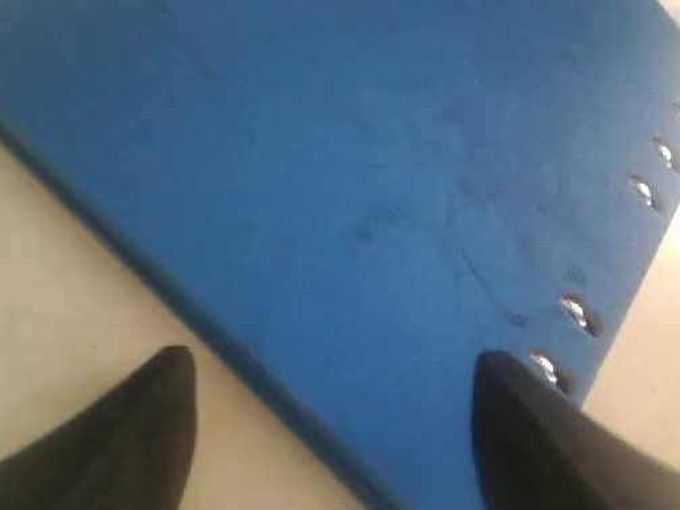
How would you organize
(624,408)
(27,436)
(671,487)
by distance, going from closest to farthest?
1. (671,487)
2. (27,436)
3. (624,408)

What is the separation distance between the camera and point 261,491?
0.14m

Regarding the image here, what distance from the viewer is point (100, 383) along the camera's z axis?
0.437ft

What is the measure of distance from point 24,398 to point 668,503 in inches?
4.30

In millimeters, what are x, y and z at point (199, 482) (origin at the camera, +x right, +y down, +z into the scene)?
(-29, 46, 137)

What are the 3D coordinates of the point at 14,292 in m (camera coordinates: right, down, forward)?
(-0.062, 0.007, 0.129)

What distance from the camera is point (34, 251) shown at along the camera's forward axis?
0.13 meters

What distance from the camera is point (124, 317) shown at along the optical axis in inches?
5.41

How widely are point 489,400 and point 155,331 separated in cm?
6.9

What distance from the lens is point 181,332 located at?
0.467ft

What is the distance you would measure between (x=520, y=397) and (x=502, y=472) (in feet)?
0.06

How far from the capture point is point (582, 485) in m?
0.08

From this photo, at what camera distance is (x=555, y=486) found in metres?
0.09

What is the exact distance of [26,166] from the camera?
0.437ft

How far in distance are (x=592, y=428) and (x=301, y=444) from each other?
7.6cm

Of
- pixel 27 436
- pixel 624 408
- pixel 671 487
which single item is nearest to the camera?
pixel 671 487

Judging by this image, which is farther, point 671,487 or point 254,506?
point 254,506

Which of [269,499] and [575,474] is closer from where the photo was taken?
[575,474]

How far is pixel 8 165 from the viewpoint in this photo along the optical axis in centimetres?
13.2

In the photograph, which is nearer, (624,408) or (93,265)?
(93,265)

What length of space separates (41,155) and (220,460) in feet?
0.23

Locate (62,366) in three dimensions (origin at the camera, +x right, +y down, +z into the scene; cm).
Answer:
(-5.4, 2.2, 13.1)
